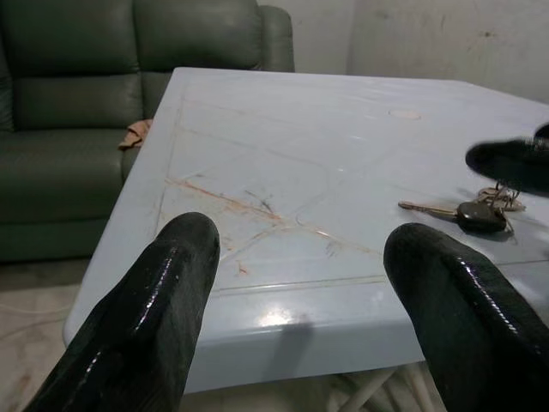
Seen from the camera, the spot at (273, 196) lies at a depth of 300 mm.
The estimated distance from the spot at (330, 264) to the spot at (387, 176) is 161 mm.
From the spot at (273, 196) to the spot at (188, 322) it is 226 mm.
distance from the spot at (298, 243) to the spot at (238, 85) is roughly 568 mm
